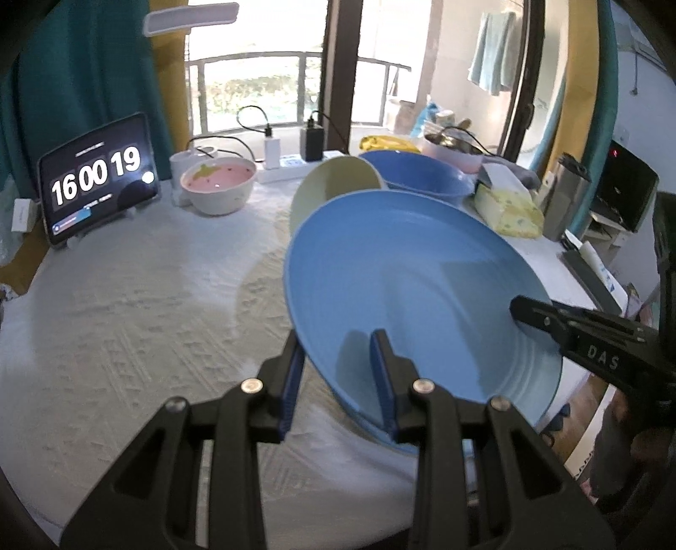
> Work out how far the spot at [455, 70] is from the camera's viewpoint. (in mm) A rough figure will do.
1715
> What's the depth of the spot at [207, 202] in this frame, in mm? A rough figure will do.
318
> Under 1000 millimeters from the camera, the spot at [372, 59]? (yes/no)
no
